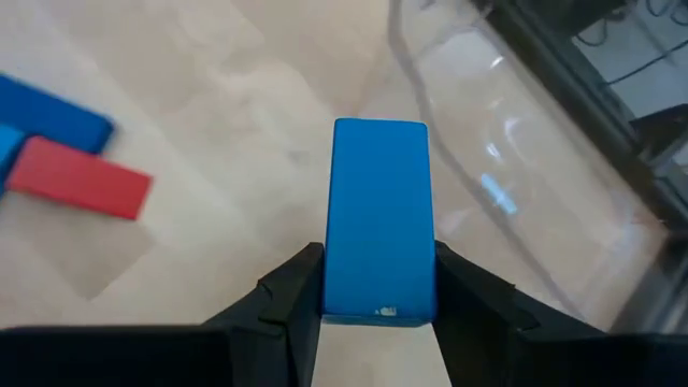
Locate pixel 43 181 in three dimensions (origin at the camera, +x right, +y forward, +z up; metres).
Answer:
(-0.158, 0.181, 0.008)

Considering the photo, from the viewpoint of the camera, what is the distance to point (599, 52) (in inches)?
11.72

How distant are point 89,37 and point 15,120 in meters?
0.068

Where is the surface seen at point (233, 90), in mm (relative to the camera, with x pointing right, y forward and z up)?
(-74, 233, 70)

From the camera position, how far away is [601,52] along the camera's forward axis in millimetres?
298

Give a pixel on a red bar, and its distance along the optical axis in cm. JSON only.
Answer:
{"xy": [79, 183], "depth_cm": 19.0}

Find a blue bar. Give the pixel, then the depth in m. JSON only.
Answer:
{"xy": [54, 119], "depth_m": 0.192}

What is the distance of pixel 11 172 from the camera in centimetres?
18.8

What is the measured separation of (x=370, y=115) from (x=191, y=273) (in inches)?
6.30

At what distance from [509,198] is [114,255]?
276 millimetres

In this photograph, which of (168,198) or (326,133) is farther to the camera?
(326,133)

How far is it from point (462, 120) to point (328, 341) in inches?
7.51

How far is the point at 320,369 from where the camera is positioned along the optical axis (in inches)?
8.74

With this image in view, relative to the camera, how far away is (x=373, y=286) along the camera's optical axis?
8.9 centimetres

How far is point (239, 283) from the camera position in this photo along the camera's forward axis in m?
0.217

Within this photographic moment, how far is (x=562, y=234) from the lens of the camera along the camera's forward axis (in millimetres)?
281

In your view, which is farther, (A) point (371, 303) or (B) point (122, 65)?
(B) point (122, 65)

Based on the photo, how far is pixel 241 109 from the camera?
0.763ft

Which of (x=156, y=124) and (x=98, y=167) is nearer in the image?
(x=98, y=167)
